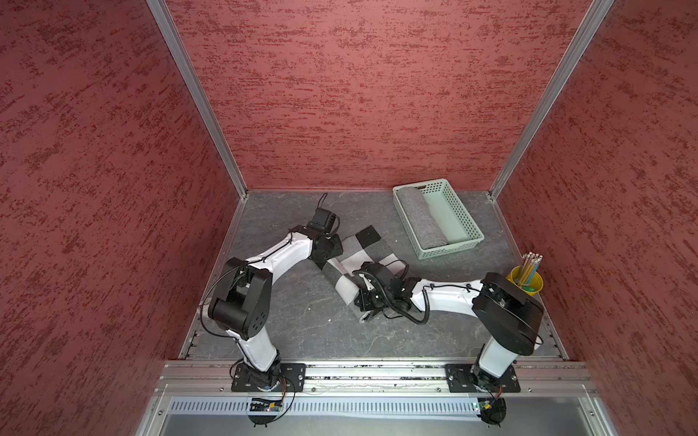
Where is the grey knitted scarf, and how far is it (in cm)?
(414, 201), 108.8 cm
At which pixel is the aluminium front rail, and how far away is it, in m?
(216, 378), 0.769 m
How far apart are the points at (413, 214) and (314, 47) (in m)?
0.662
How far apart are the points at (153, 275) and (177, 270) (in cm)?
10.0
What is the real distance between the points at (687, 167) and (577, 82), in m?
0.415
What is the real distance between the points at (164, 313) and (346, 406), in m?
0.584
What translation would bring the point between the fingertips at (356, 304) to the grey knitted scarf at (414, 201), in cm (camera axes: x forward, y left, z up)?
21.1, -23.9, 35.6
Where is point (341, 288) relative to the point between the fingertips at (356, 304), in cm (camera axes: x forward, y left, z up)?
0.8, 4.8, 5.1
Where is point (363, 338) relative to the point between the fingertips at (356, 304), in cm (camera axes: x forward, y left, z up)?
-4.8, -2.4, -9.2
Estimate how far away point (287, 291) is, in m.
0.924
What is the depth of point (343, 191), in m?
1.245
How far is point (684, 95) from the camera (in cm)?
54.4
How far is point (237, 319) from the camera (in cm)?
47.3
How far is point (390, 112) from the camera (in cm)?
95.2
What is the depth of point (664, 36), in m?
0.583
